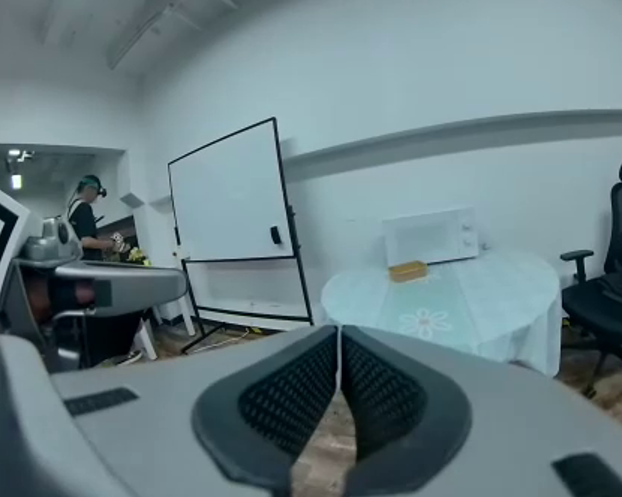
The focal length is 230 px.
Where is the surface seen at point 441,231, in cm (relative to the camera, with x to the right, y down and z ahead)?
(60.7, -7.1, 94.7)

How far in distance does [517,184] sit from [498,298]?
3.138 ft

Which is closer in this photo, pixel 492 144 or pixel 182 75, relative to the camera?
pixel 492 144

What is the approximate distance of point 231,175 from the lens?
59.69 inches

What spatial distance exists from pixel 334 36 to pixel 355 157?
86.7 centimetres

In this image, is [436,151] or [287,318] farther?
[287,318]

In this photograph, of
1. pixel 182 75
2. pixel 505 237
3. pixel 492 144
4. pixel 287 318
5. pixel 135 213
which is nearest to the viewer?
pixel 492 144

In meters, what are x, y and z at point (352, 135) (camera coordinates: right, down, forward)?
(0.242, -0.682, 1.240)

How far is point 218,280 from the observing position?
7.320 ft

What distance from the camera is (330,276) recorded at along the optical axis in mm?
1688

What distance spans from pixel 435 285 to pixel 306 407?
86.7 centimetres

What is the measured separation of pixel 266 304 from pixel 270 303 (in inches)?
2.20

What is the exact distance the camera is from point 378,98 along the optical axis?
3.677 ft

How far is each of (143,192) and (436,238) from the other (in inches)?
116.05

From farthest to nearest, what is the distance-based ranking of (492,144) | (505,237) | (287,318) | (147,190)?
1. (147,190)
2. (287,318)
3. (505,237)
4. (492,144)

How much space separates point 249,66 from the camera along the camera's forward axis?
4.746 ft

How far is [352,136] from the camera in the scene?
1242mm

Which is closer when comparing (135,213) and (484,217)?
(484,217)

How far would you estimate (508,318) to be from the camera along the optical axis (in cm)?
46.8

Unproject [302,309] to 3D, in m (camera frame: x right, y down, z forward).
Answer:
(-0.078, 0.498, 1.860)

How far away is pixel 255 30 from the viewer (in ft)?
4.438

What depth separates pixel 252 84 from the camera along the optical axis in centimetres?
146.6

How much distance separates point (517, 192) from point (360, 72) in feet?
4.084
